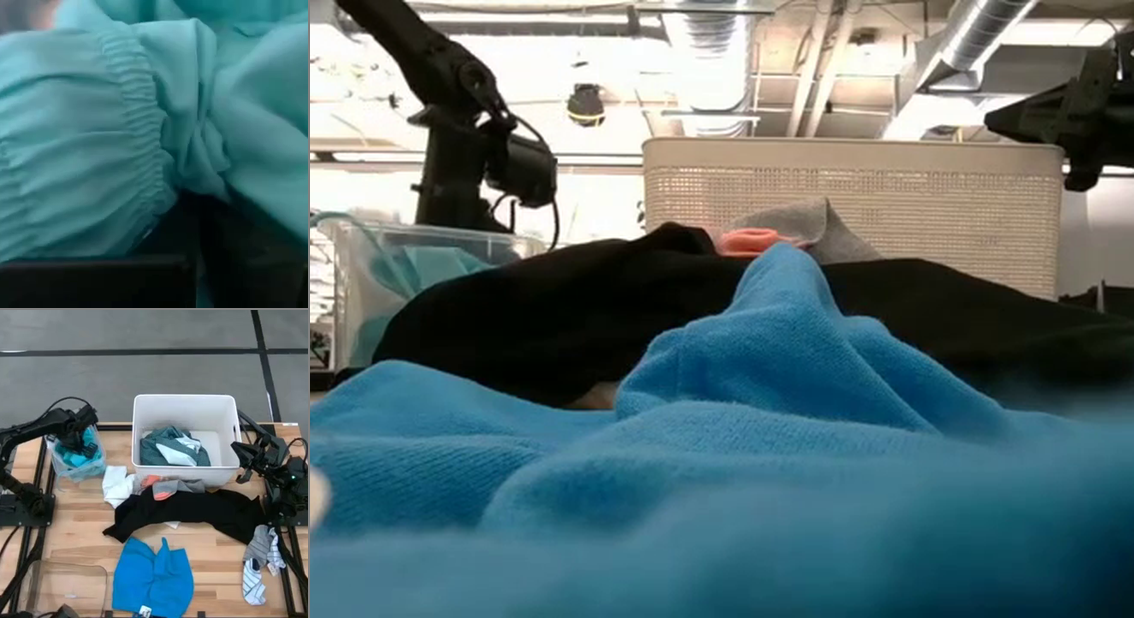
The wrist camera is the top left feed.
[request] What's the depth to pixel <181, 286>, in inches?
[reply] Roughly 1.4 inches.
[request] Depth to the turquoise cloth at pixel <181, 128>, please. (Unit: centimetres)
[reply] Roughly 8.8 centimetres.
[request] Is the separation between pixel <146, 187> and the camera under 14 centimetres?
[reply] Yes.
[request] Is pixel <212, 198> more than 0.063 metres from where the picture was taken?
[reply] Yes.
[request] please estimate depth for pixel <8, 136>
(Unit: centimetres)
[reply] Roughly 7.4 centimetres.
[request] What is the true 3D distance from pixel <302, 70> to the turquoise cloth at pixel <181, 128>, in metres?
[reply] Roughly 0.043 metres.
